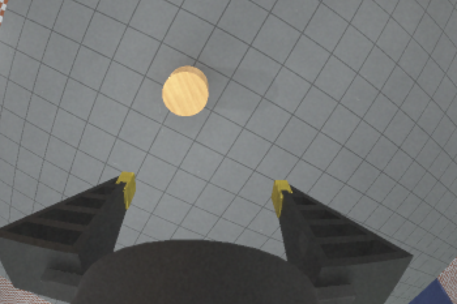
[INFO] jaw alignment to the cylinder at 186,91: Left by 20 millimeters, up by 16 millimeters
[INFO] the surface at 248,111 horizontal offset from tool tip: Right by 42 millimeters
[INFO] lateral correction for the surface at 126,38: Left by 83 millimeters
